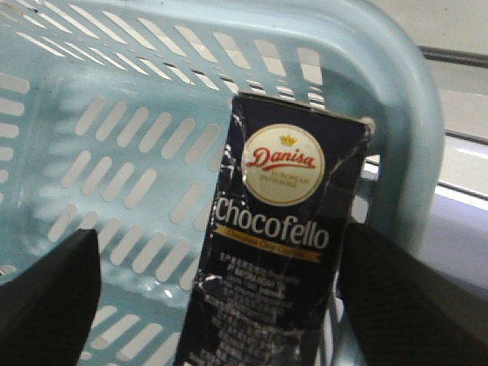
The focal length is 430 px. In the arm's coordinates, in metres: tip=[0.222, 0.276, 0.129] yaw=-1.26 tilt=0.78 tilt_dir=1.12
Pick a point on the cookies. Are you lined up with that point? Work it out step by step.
Cookies: at (275, 243)
Going straight down, the gripper lands at: (219, 258)
Error right in the image ≈ 0.017 m
Error up in the image ≈ 0.005 m
Image right, in the arm's axes = (cos(yaw), sin(yaw)) = (cos(-1.26), sin(-1.26)) = (0.306, -0.952)
Image up, in the arm's axes = (-sin(yaw), cos(yaw)) = (0.952, 0.306)
Move = error right × image right + error up × image up = 0.017 × (0.306, -0.952) + 0.005 × (0.952, 0.306) = (0.010, -0.015) m
Target = tip + move = (0.222, 0.276) + (0.010, -0.015) = (0.232, 0.261) m
Length of the move = √(0.010² + (-0.015)²) = 0.018 m
Lined up (within 0.02 m)? 0.018 < 0.02, so yes
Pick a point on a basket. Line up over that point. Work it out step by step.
Basket: at (70, 130)
Going straight down, the gripper lands at: (219, 258)
Error right in the image ≈ -0.202 m
Error up in the image ≈ 0.070 m
Image right, in the arm's axes = (cos(yaw), sin(yaw)) = (cos(-1.26), sin(-1.26)) = (0.306, -0.952)
Image up, in the arm's axes = (-sin(yaw), cos(yaw)) = (0.952, 0.306)
Move = error right × image right + error up × image up = -0.202 × (0.306, -0.952) + 0.070 × (0.952, 0.306) = (0.005, 0.214) m
Target = tip + move = (0.222, 0.276) + (0.005, 0.214) = (0.227, 0.490) m
Length of the move = √(0.005² + 0.214²) = 0.214 m
Already lined up (within 0.02 m)? 0.214 ≥ 0.02, so no
